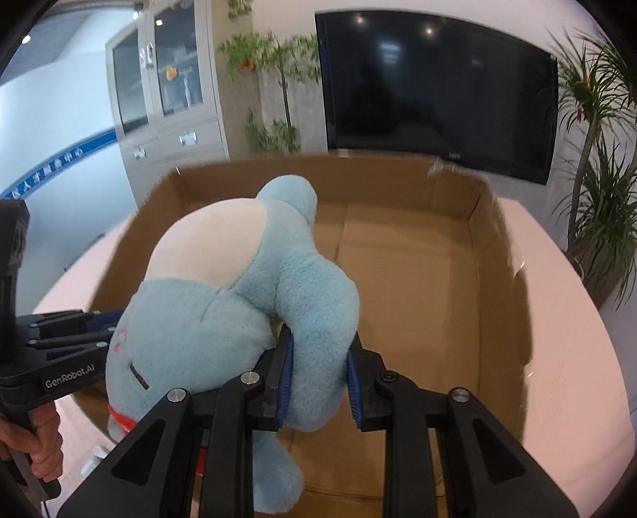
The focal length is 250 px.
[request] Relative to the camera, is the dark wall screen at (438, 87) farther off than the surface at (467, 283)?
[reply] Yes.
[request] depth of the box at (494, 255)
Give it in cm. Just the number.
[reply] 18.9
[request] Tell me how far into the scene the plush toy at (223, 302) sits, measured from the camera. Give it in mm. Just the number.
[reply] 91
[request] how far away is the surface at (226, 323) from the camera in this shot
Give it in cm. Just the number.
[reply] 8.8
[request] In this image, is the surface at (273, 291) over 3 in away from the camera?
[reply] Yes.
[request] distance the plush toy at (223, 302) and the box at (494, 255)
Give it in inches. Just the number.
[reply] 9.1
